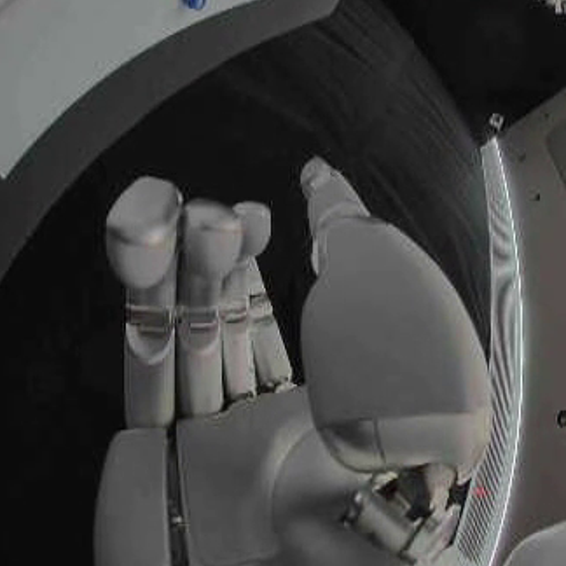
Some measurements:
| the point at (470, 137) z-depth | 2.1 m. |
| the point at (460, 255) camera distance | 1.3 m. |
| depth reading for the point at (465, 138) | 1.9 m. |
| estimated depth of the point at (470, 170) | 1.8 m. |
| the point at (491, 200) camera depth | 1.9 m. |
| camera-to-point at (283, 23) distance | 0.4 m. |
